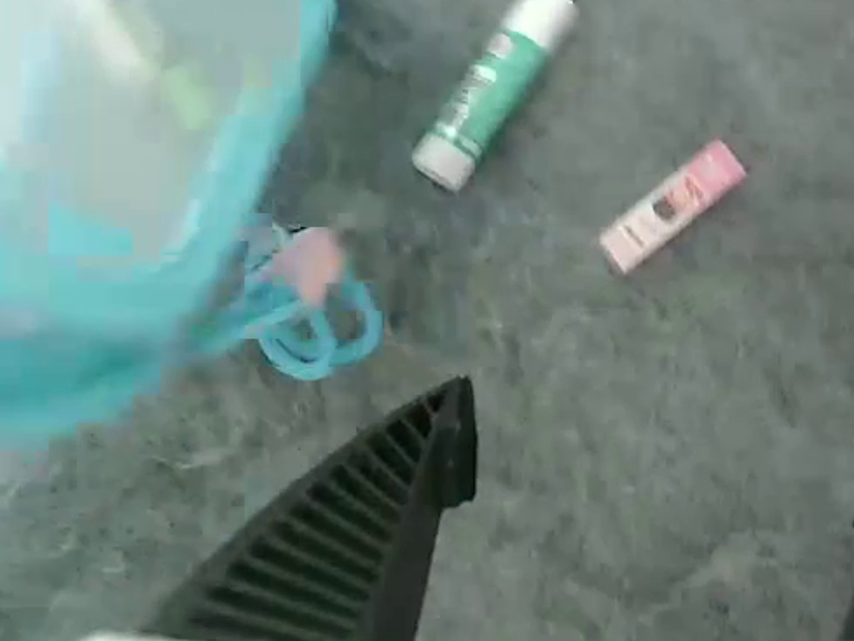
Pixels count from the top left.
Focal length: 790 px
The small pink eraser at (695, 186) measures 1.9 cm across.
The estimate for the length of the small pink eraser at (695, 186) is 6.2 cm.
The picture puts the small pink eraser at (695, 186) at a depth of 29.9 cm.
